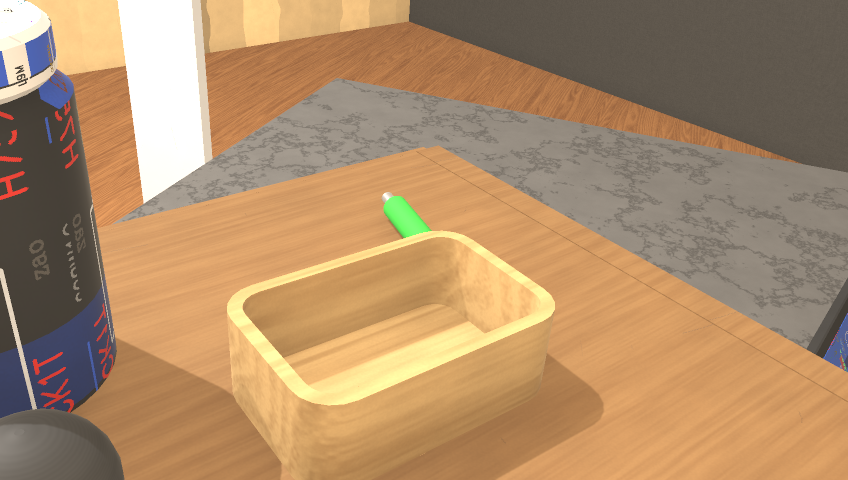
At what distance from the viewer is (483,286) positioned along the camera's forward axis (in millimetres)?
273

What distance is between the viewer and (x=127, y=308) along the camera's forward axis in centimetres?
28.3

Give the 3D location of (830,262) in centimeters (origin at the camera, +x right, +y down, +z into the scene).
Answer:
(50.2, 2.8, 95.0)

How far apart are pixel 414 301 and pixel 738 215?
0.873 meters

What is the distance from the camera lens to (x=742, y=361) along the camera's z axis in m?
0.281

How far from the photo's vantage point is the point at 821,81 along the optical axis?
2686 millimetres

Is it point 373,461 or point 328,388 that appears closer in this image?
point 373,461

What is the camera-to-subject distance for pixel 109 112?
279.2 centimetres

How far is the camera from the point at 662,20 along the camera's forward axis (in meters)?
3.070

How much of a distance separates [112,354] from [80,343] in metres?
0.023

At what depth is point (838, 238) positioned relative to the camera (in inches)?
39.66

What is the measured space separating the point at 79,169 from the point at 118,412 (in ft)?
0.252

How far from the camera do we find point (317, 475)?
0.213m

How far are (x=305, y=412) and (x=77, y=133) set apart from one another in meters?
0.098

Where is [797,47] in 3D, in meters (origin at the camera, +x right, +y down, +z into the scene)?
(1.316, -0.678, 2.713)

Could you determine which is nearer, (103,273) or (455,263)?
(103,273)

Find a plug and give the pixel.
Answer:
[403,216]
